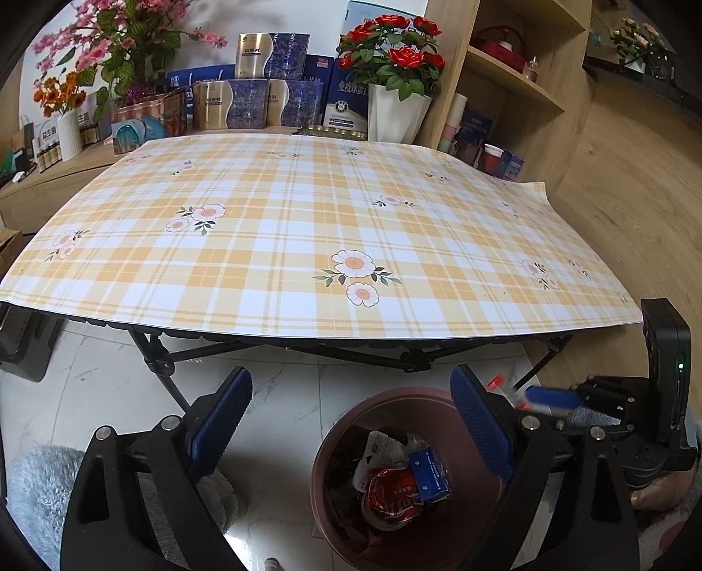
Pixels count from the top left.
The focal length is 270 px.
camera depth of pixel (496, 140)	86.0 cm.
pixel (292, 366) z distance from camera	68.8 cm.
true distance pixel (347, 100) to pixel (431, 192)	57.1 cm.
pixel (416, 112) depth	57.3 cm.
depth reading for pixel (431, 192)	42.3 cm.
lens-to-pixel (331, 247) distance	25.1 cm.
